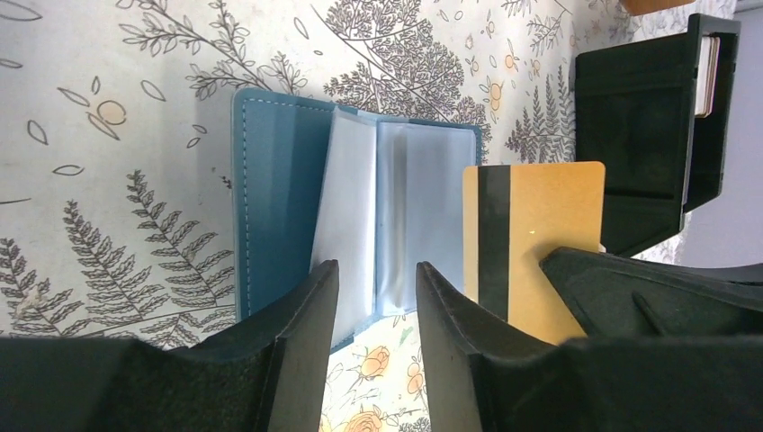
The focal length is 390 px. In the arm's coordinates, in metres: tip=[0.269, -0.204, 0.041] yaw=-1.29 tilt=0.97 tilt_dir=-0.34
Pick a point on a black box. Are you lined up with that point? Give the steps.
Black box: pixel (648, 135)
Spot straight below the gripper: (348, 259)
Error right in the image ≈ 0.230 m
Error up in the image ≈ 0.062 m
Image right, in the arm's axes = (cos(yaw), sin(yaw)) = (cos(-1.29), sin(-1.29)) = (0.277, -0.961)
Image up, in the arm's axes = (-sin(yaw), cos(yaw)) = (0.961, 0.277)
Move = error right × image right + error up × image up = 0.230 × (0.277, -0.961) + 0.062 × (0.961, 0.277) = (0.123, -0.204) m
Goal = tip + move = (0.269, -0.204) + (0.123, -0.204) = (0.392, -0.408) m
Distance to move = √(0.123² + (-0.204)²) = 0.238 m
Lined up (within 0.02 m)? 0.238 ≥ 0.02, so no
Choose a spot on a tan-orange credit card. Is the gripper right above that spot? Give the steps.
Tan-orange credit card: pixel (549, 225)
Spot straight below the gripper: (348, 259)
Error right in the image ≈ 0.056 m
Error up in the image ≈ 0.016 m
Image right, in the arm's axes = (cos(yaw), sin(yaw)) = (cos(-1.29), sin(-1.29)) = (0.277, -0.961)
Image up, in the arm's axes = (-sin(yaw), cos(yaw)) = (0.961, 0.277)
Move = error right × image right + error up × image up = 0.056 × (0.277, -0.961) + 0.016 × (0.961, 0.277) = (0.031, -0.049) m
Goal = tip + move = (0.269, -0.204) + (0.031, -0.049) = (0.300, -0.253) m
Distance to move = √(0.031² + (-0.049)²) = 0.058 m
Lined up (within 0.02 m)? 0.058 ≥ 0.02, so no
